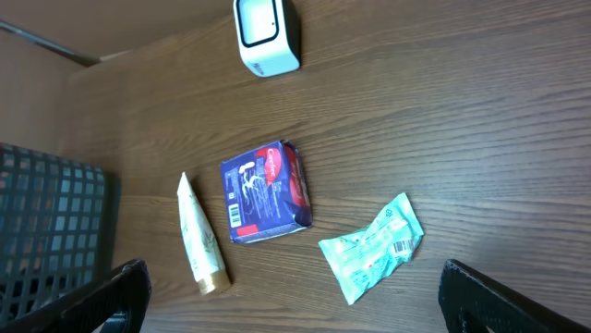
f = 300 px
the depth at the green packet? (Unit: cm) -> The depth is 37.3 centimeters.
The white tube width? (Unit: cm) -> I'd put it at 4.9 centimeters.
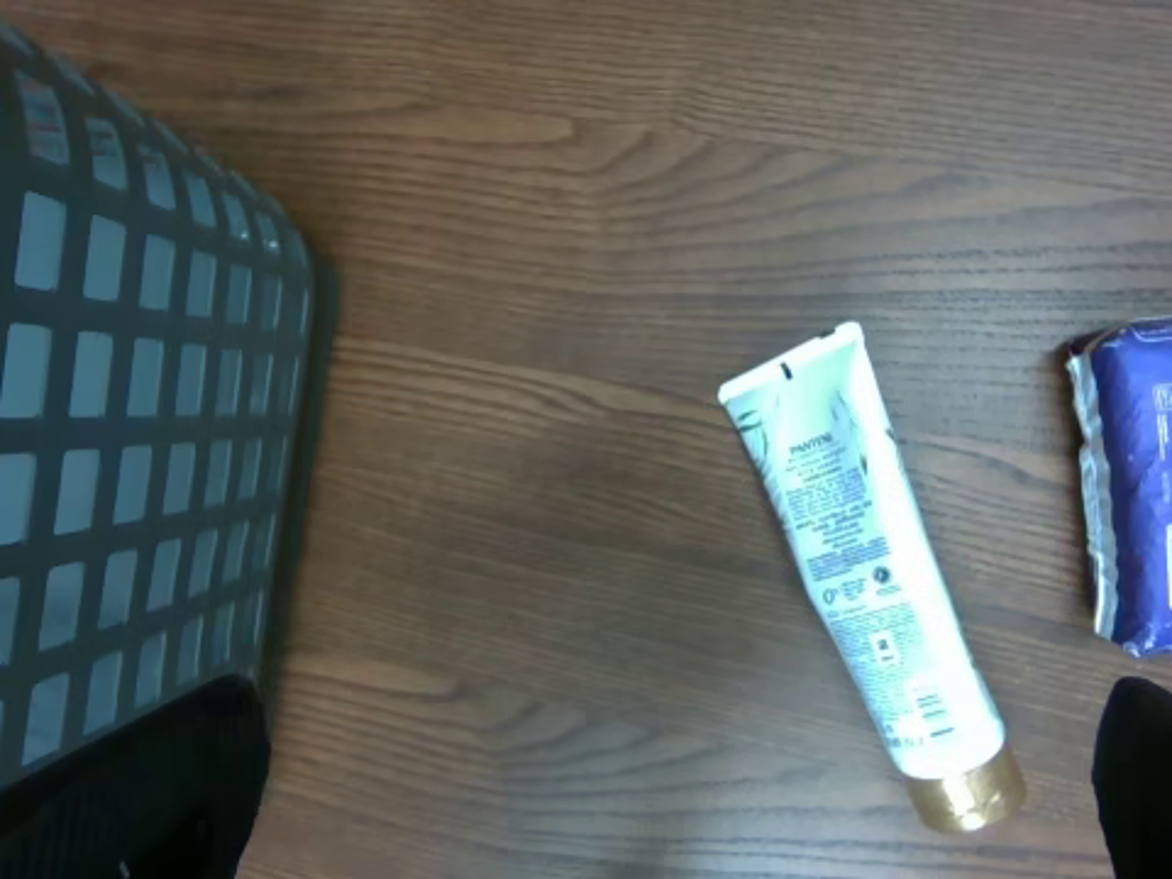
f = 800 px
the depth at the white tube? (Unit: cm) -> The depth is 34.6 centimeters.
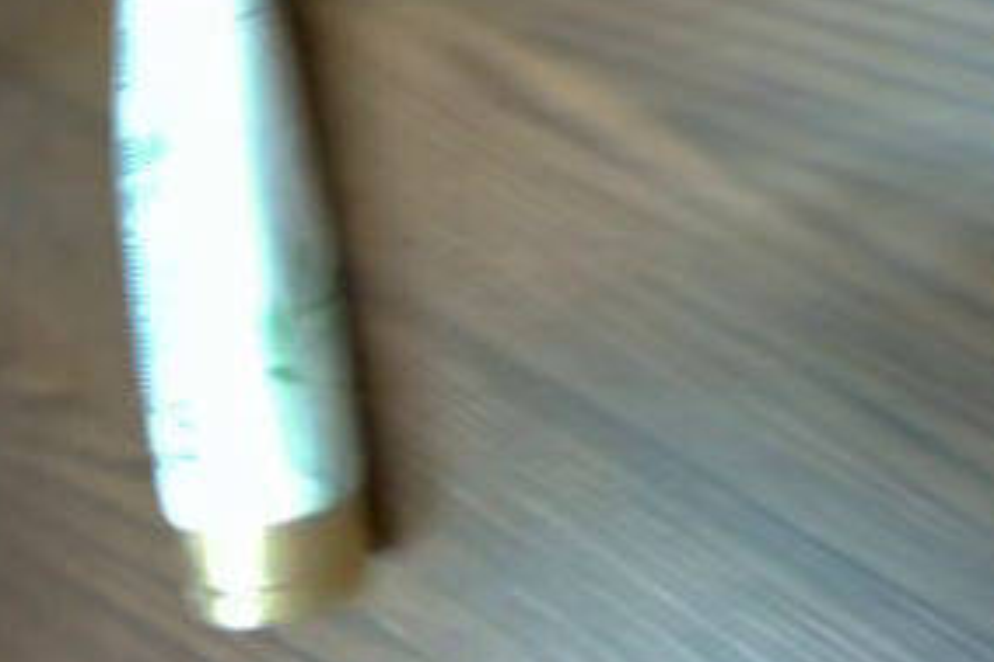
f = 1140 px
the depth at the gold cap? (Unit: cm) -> The depth is 28.0 centimeters.
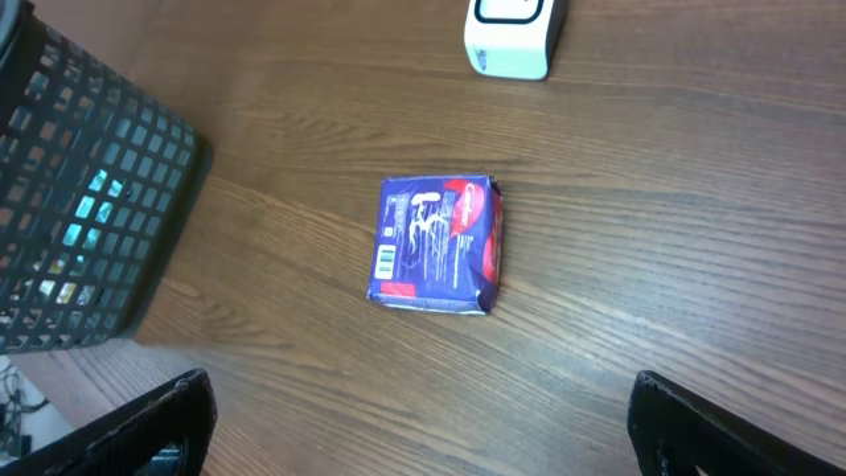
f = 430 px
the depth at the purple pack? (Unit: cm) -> The depth is 40.4 centimeters.
